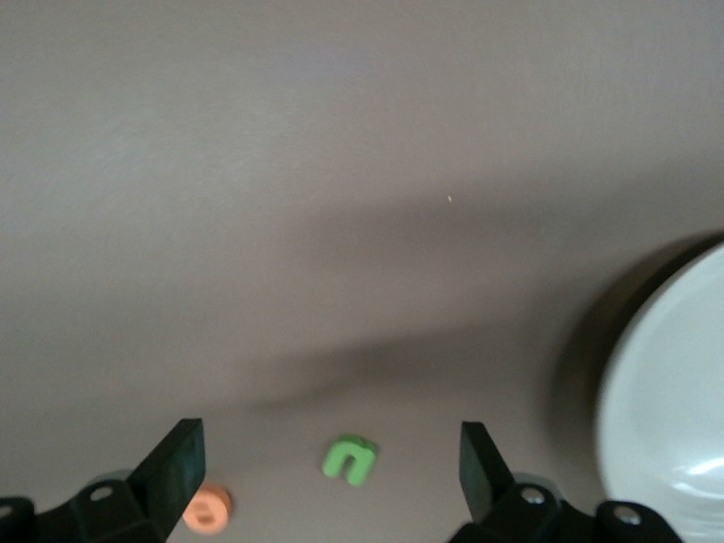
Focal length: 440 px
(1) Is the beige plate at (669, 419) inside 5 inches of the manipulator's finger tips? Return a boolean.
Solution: false
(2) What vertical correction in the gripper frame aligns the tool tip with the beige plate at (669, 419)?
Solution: down 1.1 inches
